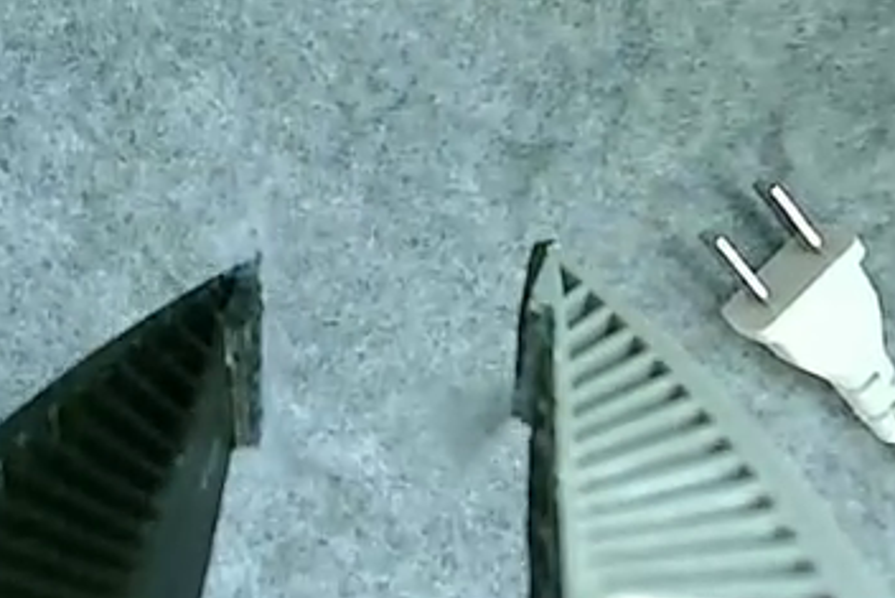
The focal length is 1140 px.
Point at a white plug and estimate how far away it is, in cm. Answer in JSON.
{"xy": [812, 309], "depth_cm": 18.8}
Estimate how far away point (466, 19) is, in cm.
18.8
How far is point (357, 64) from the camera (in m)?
0.188
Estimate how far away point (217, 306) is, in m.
0.121
